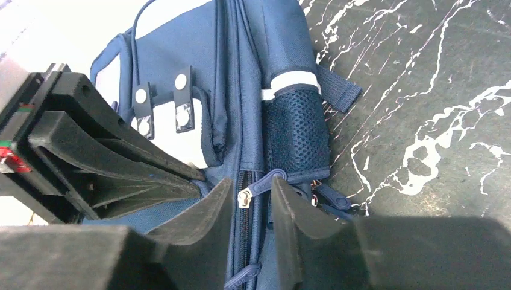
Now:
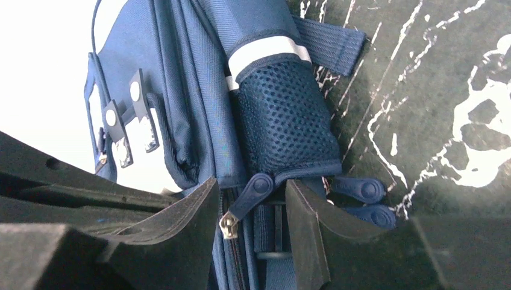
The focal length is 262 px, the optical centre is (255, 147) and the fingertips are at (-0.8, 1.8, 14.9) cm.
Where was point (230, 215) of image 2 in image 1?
[248, 191]
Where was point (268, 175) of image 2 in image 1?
[284, 171]
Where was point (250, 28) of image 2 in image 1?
[294, 61]
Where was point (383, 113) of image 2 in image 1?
[362, 142]
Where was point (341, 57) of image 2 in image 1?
[342, 99]
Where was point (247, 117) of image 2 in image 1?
[273, 122]
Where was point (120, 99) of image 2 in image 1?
[152, 83]
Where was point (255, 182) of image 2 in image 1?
[273, 174]
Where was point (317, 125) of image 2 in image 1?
[320, 139]
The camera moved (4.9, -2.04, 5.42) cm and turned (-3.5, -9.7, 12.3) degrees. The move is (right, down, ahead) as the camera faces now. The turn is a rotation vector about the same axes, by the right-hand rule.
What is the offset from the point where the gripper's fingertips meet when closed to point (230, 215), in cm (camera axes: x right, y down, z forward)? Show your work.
Same point in image 1: (248, 191)
Lens distortion: small
Without the rotation = (248, 191) rotated by (3.5, 9.7, -12.3) degrees = (300, 171)
Shift in x = 300 - 230 = 70 px
Pixels from centre = 300 - 255 = 45 px
Depth = (focal length × move right - pixels from centre × move ahead) / shift = (262 × 4.9 - 45 × 5.42) / 70 = (1283.8 - 243.9) / 70 = 1039.9 / 70 = 14.9 cm
Right of the camera = (x - centre x) × depth / focal length = (230 - 255) × 14.9 / 262 = -1.4 cm
Down from the camera = (y - centre y) × depth / focal length = (215 - 147) × 14.9 / 262 = 3.9 cm
Offset = (right, down, depth) - fingertips = (-1.4, 3.9, 14.9) - (-0.8, 1.8, 14.9) = (-0.6, 2.1, 0.0) cm
Is that point where the fingertips would close? maybe
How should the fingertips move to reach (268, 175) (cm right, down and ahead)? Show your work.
Same point in image 1: (284, 171)
Lens distortion: small
Without the rotation = (284, 171) rotated by (3.5, 9.7, -12.3) degrees = (333, 144)
Shift in x = 333 - 268 = 65 px
Pixels from centre = 333 - 255 = 78 px
Depth = (focal length × move right - pixels from centre × move ahead) / shift = (262 × 4.9 - 78 × 5.42) / 65 = (1283.8 - 422.76) / 65 = 861.04 / 65 = 13.2 cm
Right of the camera = (x - centre x) × depth / focal length = (268 - 255) × 13.2 / 262 = 0.7 cm
Down from the camera = (y - centre y) × depth / focal length = (175 - 147) × 13.2 / 262 = 1.4 cm
Offset = (right, down, depth) - fingertips = (0.7, 1.4, 13.2) - (-0.8, 1.8, 14.9) = (1.5, -0.4, -1.7) cm
Is that point where the fingertips would close? maybe
